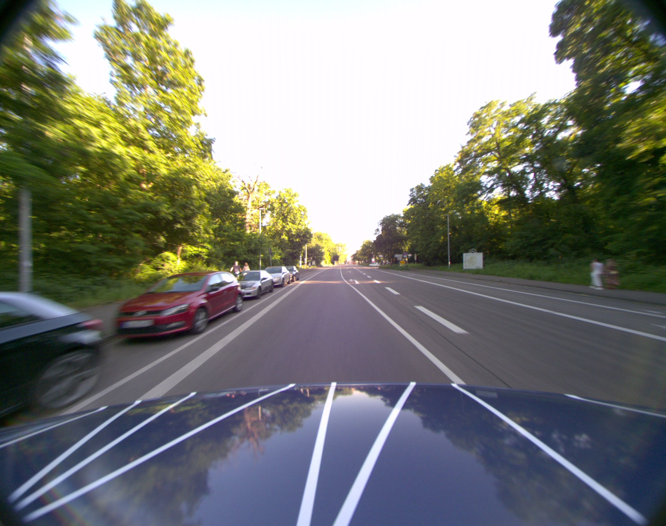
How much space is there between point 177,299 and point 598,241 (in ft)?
102

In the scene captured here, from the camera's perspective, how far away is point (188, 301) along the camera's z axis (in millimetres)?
5396

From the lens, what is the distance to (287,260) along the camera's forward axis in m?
51.6

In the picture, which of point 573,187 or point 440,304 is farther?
point 573,187

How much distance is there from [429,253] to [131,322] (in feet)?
145

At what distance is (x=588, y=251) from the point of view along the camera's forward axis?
20.0 meters

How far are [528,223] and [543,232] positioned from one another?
11.8 ft

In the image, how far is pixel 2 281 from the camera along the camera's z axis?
304 inches

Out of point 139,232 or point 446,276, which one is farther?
point 446,276

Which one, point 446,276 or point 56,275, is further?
point 446,276

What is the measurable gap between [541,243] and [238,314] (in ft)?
96.6

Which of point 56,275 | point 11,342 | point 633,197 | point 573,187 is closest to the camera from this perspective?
point 11,342

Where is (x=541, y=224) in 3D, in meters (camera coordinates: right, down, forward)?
(22.19, -4.37, 25.08)

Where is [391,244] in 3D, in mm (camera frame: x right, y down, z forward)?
(12576, -4607, 51819)

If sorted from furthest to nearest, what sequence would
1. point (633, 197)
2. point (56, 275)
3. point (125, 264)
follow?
point (633, 197)
point (125, 264)
point (56, 275)

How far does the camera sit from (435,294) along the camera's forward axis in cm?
1138

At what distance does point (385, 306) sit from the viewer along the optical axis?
8716mm

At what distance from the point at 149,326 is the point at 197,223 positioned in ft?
39.5

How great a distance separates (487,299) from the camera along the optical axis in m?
10.0

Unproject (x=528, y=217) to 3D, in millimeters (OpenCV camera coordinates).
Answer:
(21164, -5233, 25492)

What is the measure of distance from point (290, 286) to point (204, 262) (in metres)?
8.71

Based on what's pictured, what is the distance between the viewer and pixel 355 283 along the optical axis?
17927mm

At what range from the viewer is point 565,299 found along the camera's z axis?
10.2m
